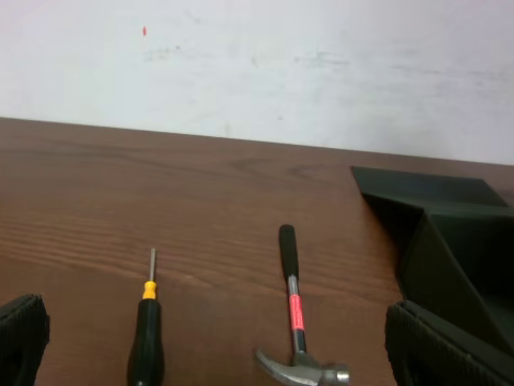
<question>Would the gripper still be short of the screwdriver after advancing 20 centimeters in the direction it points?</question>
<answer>no</answer>
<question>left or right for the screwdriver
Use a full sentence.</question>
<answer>For alignment with the screwdriver, the direction of travel is left.</answer>
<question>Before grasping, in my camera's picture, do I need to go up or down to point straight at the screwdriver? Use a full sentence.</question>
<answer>As shown by the wrist cam, the gripper reaches the screwdriver in aim by moving down.</answer>
